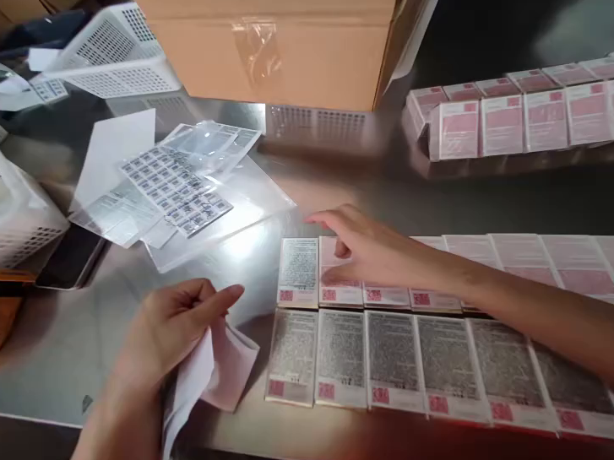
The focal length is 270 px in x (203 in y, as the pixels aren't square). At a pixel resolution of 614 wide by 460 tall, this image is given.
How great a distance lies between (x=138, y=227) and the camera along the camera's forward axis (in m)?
0.420

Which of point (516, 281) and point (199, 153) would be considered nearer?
point (516, 281)

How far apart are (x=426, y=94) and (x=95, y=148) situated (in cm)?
67.4

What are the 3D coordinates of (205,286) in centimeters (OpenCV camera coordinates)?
(-9.6, 6.9, 25.4)

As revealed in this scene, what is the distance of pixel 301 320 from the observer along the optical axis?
0.304m

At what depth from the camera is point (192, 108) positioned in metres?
0.612

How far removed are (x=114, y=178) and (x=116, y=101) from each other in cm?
38.1

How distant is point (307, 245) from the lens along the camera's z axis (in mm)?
335

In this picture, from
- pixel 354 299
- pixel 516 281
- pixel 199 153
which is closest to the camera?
pixel 516 281

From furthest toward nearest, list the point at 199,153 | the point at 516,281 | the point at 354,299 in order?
the point at 199,153, the point at 354,299, the point at 516,281

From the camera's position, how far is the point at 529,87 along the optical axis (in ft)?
1.276

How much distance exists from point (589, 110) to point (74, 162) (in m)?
1.074

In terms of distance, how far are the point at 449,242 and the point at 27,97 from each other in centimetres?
111.3

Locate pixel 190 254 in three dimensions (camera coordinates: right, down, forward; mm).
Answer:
(-175, 47, 398)

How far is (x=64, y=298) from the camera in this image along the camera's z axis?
1.549 feet

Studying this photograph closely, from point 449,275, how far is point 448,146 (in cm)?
25.3

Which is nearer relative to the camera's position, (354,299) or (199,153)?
(354,299)

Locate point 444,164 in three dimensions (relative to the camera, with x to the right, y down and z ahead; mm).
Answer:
(213, -136, 418)

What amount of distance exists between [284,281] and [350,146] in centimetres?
39.9

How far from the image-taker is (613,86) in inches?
13.05

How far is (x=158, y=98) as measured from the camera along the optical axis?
0.600 meters

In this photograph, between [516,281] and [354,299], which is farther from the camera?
[354,299]

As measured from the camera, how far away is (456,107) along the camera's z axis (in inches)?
13.45
